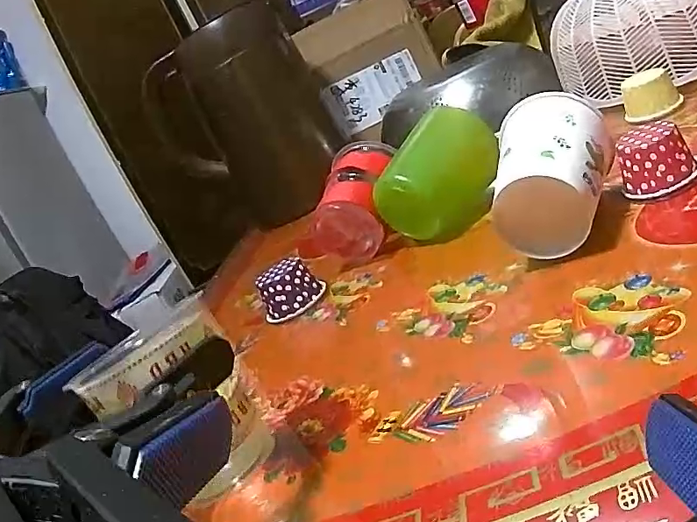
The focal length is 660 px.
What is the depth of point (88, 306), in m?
1.138
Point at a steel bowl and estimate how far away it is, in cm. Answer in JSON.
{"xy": [466, 88], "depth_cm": 66.6}
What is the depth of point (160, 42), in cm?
127.1
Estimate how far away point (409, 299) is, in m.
0.393
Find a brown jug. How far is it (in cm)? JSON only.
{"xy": [238, 123], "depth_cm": 72.9}
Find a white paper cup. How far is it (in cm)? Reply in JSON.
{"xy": [550, 176], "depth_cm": 31.7}
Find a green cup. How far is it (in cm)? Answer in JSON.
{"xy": [436, 176], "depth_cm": 44.2}
